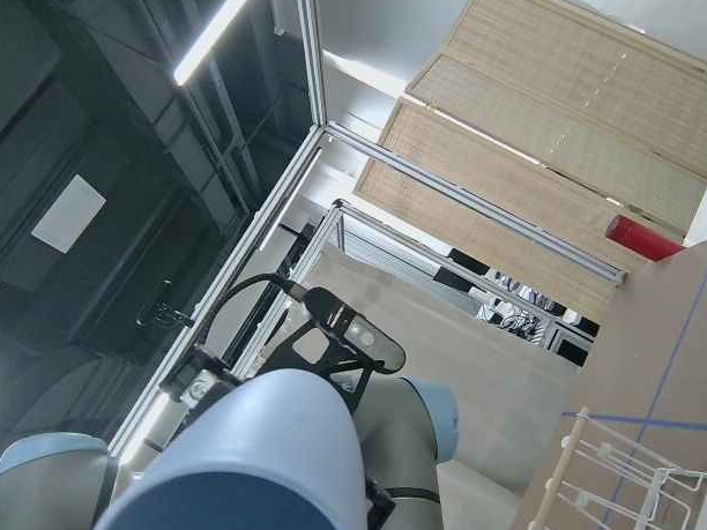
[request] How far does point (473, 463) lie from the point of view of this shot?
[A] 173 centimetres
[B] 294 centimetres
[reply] A
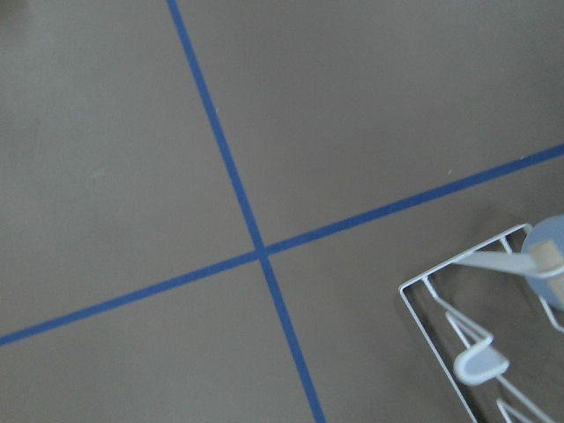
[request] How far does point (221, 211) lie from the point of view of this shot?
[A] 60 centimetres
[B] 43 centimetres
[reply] B
